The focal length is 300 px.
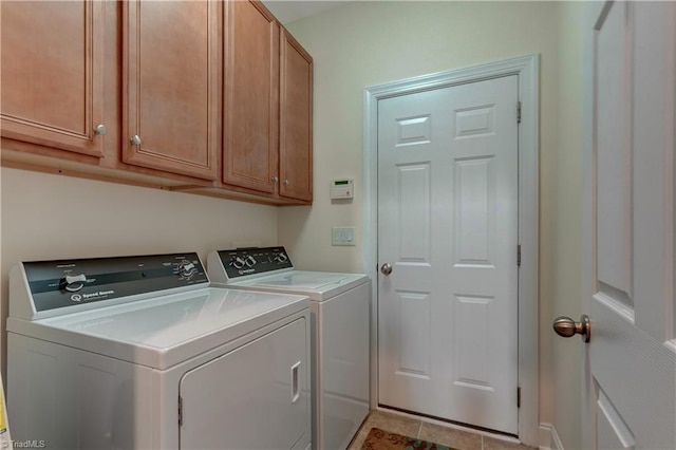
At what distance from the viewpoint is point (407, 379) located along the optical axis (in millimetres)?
1997

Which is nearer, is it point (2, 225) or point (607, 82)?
point (607, 82)

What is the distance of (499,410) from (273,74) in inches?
94.9

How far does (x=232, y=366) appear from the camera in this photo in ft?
2.98

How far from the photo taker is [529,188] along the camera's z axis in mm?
1706

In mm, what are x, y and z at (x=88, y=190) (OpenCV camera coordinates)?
(-1021, -140, 1236)

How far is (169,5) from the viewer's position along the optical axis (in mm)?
1189

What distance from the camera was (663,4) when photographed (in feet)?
1.50

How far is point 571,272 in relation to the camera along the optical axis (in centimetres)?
136

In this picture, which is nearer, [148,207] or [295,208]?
[148,207]

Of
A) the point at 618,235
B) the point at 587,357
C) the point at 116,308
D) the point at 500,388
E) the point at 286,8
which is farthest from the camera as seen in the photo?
the point at 286,8

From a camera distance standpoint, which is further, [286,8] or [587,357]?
[286,8]

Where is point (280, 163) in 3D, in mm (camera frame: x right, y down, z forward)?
(-360, -387, 1893)

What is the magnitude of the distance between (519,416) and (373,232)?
1358 mm

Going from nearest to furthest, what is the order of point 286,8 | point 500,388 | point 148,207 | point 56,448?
1. point 56,448
2. point 148,207
3. point 500,388
4. point 286,8

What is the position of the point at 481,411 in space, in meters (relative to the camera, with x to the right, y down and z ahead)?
(0.86, 1.12, 1.82)

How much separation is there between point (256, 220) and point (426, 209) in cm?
119

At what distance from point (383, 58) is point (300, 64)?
584mm

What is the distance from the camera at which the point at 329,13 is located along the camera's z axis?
7.43 feet

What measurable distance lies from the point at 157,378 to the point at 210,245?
3.90 feet

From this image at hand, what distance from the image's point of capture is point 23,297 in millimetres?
967

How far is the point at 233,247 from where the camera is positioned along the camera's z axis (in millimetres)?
1978

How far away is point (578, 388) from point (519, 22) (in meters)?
1.92
